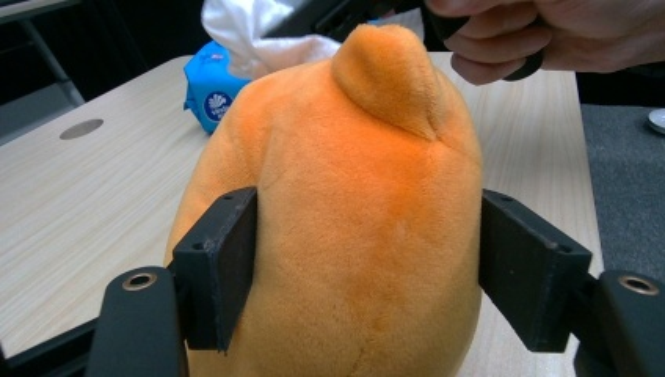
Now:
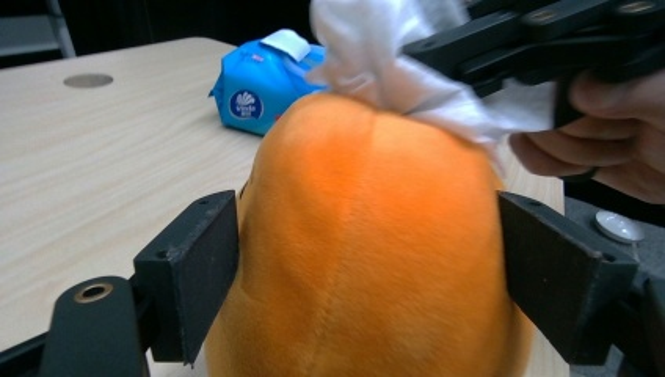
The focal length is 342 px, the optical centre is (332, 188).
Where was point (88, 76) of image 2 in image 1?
[81, 124]
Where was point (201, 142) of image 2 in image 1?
[188, 155]
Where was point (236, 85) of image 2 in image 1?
[204, 90]
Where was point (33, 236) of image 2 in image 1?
[46, 285]
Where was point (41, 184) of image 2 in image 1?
[49, 236]
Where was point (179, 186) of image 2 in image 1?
[172, 203]
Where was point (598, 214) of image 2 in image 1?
[651, 114]
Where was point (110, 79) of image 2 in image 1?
[101, 121]
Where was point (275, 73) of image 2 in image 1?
hidden
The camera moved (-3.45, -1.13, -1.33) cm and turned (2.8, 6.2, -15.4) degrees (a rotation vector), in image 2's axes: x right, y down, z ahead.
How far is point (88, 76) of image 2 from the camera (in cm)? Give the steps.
Same point in image 1: (81, 124)
Lens distortion: small
Corrected for the turn = (81, 124) rotated by (-2.8, -6.2, 15.4) degrees = (50, 62)
Disparity in x = 50 - 88 = -38 px
Pixels from centre = 50 - 332 = -282 px
Depth = (focal length · move right - pixels from centre · move ahead) / disparity = (342 · (-3.45) - (-282) · (-1.33)) / (-38) = (-1179.9 - 375.06) / (-38) = -1554.96 / (-38) = 40.9 cm
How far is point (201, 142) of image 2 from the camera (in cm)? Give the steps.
Same point in image 1: (188, 155)
Lens distortion: small
Corrected for the turn = (188, 155) rotated by (-2.8, -6.2, 15.4) degrees = (156, 127)
Disparity in x = 156 - 201 = -45 px
Pixels from centre = 156 - 332 = -176 px
Depth = (focal length · move right - pixels from centre · move ahead) / disparity = (342 · (-3.45) - (-176) · (-1.33)) / (-45) = (-1179.9 - 234.08) / (-45) = -1413.98 / (-45) = 31.4 cm
